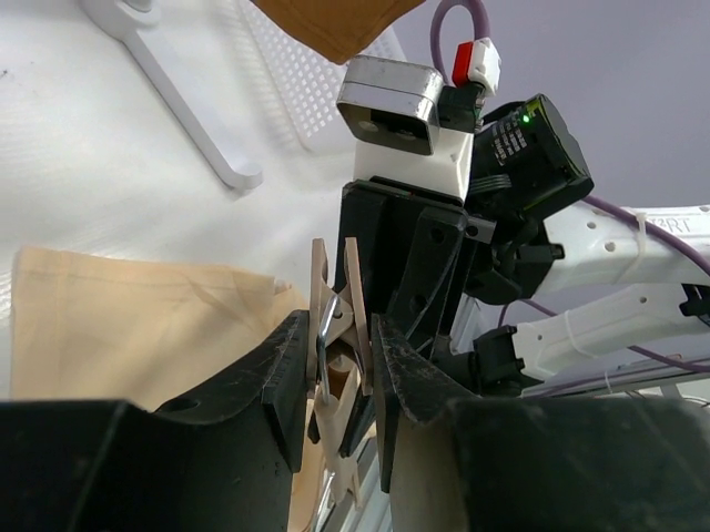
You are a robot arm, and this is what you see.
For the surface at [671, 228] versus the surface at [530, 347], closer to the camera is the surface at [671, 228].
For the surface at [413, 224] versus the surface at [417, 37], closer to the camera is the surface at [413, 224].
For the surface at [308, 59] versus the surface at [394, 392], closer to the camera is the surface at [394, 392].
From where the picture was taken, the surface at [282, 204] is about 48.0 cm away.
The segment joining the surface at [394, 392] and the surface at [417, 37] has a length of 79.3 cm.
